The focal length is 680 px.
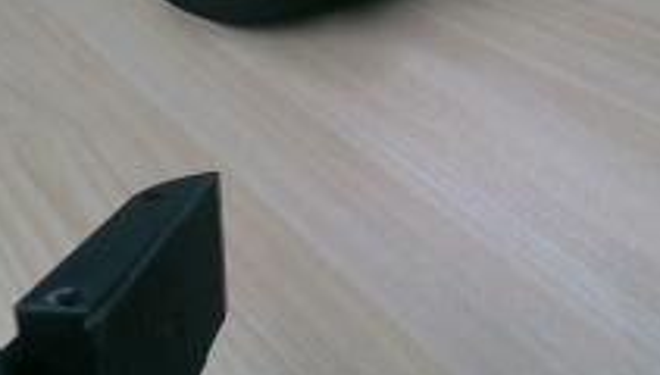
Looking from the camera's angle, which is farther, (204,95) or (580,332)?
(204,95)

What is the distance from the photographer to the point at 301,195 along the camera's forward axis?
0.18m

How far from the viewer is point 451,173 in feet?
0.56

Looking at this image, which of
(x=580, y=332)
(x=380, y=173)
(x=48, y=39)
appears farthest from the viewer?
(x=48, y=39)

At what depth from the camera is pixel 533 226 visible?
0.16m

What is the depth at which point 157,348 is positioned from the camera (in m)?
0.08

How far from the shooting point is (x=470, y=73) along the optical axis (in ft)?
0.64

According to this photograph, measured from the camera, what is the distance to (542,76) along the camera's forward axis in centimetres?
18.7

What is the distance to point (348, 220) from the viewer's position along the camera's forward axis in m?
0.17

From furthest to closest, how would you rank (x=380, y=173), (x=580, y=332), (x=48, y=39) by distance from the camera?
(x=48, y=39), (x=380, y=173), (x=580, y=332)

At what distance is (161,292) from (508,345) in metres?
0.09

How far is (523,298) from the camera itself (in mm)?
146

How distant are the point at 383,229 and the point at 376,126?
1.38 inches

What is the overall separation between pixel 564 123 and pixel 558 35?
3.6 cm

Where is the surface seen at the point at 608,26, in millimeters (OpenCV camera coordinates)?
(84, -48, 195)

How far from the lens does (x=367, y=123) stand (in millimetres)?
189

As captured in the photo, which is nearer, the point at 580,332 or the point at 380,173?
the point at 580,332

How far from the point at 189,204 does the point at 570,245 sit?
0.10m

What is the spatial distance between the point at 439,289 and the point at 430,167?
36 mm

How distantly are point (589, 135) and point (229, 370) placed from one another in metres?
0.10

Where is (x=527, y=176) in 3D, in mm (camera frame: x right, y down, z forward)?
(49, -3, 166)

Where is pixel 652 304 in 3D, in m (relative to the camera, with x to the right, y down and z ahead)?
(0.068, 0.025, 0.138)

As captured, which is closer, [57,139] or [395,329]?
[395,329]
